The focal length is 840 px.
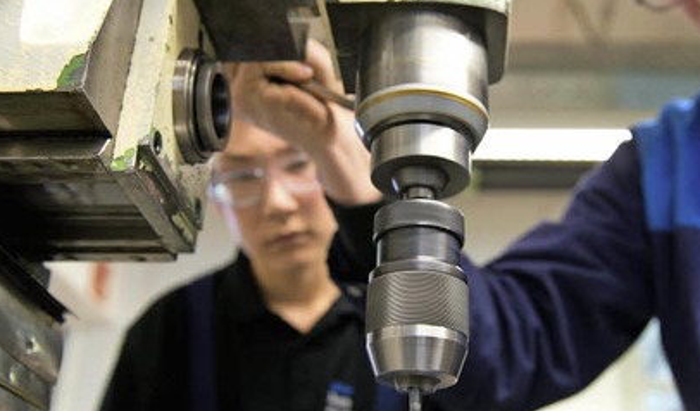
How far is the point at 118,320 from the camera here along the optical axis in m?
3.35

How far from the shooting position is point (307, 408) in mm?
1610

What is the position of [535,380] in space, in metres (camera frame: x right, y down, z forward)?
(0.25, 0.24, 1.13)

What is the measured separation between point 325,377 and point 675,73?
1965 millimetres

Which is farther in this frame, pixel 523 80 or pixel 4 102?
pixel 523 80

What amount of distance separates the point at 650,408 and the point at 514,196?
42.7 inches

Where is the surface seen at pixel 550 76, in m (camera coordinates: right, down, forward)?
(0.71, -0.45, 2.93)

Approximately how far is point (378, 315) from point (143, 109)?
223 mm

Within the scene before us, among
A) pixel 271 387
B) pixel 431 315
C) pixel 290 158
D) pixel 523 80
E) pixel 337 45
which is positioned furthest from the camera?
pixel 523 80

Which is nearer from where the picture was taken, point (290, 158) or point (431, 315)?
point (431, 315)

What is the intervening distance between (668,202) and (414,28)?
77cm

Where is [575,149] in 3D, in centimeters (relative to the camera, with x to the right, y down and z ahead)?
(49, -12, 183)

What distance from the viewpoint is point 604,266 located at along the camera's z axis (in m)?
1.22

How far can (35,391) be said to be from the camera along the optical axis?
0.71 metres

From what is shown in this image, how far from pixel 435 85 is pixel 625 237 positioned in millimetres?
789

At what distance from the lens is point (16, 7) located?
59cm

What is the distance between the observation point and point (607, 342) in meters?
1.21

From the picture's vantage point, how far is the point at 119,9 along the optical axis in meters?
0.60

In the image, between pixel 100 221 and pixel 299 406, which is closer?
pixel 100 221

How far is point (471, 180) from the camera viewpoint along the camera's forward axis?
60cm

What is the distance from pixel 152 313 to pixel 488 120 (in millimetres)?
1376

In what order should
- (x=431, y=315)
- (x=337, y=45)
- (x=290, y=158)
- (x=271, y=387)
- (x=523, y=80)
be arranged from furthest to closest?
(x=523, y=80) → (x=271, y=387) → (x=290, y=158) → (x=337, y=45) → (x=431, y=315)

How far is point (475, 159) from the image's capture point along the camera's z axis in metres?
0.62
